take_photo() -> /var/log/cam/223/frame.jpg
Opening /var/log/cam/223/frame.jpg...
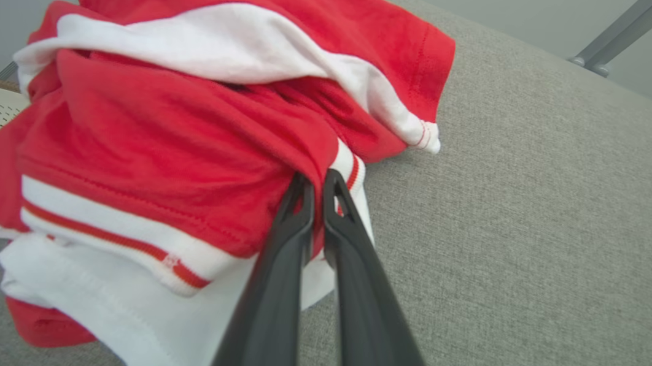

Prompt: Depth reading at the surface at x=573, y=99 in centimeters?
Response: about 27.3 centimetres

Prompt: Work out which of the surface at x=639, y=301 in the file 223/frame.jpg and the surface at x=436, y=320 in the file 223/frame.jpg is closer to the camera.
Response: the surface at x=436, y=320 in the file 223/frame.jpg

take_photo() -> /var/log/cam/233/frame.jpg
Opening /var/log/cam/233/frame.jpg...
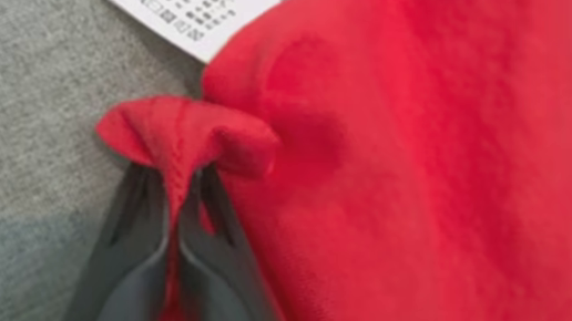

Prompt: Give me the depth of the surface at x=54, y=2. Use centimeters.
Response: about 9.0 centimetres

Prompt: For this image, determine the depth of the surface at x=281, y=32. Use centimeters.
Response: about 10.5 centimetres

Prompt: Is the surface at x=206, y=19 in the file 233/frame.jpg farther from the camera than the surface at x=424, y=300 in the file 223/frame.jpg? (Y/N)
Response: N

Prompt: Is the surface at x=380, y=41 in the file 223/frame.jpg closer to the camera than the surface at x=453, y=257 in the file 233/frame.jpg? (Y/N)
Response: N

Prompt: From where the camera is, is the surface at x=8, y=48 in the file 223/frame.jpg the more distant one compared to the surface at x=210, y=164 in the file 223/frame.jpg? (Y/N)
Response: Y

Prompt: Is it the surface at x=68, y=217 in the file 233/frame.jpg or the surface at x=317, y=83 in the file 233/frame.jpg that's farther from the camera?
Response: the surface at x=317, y=83 in the file 233/frame.jpg

